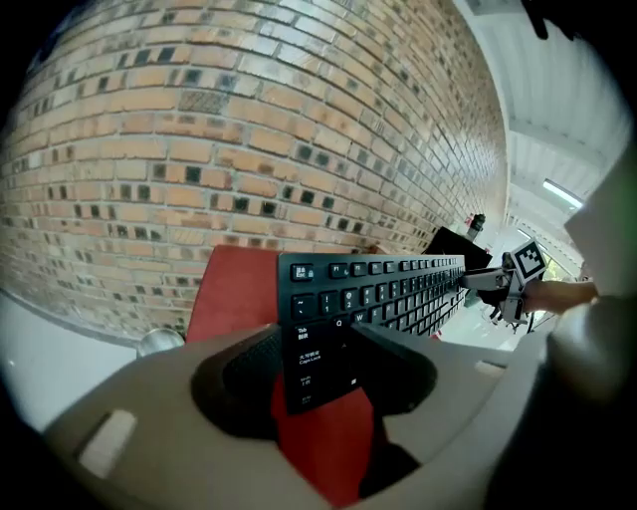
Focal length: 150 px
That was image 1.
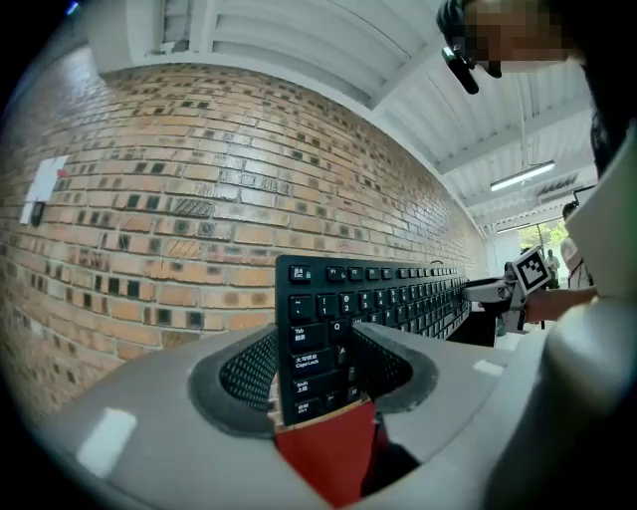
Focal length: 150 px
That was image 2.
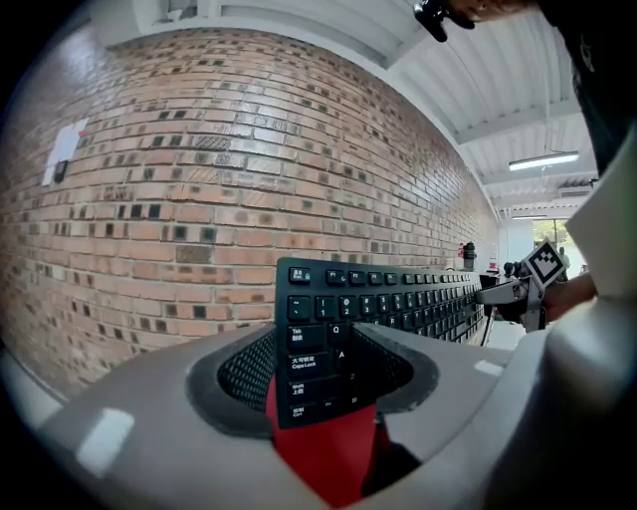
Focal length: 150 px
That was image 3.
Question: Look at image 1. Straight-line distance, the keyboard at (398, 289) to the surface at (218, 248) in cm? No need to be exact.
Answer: 46 centimetres.

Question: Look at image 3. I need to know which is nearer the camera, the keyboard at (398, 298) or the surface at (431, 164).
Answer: The keyboard at (398, 298).

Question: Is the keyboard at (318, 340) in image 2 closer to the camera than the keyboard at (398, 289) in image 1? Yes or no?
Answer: Yes.

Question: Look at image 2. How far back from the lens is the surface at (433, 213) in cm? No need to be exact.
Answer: 114 centimetres.

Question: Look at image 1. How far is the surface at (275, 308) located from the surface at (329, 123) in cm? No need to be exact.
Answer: 50 centimetres.

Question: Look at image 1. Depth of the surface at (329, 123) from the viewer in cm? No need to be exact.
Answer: 34 centimetres.

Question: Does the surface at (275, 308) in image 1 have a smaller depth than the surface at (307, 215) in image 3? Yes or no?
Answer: Yes.

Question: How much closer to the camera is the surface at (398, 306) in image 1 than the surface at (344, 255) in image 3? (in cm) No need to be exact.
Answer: 47 centimetres.

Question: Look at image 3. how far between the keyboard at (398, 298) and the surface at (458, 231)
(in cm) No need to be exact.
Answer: 165 centimetres.

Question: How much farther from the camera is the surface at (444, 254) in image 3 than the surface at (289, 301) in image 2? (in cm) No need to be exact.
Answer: 89 centimetres.

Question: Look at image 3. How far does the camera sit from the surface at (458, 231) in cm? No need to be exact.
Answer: 113 centimetres.

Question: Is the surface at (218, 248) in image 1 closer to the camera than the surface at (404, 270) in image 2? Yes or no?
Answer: No.

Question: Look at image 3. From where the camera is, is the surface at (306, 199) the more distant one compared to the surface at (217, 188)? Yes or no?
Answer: Yes.

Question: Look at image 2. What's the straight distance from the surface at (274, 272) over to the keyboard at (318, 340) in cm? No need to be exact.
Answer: 37 centimetres.

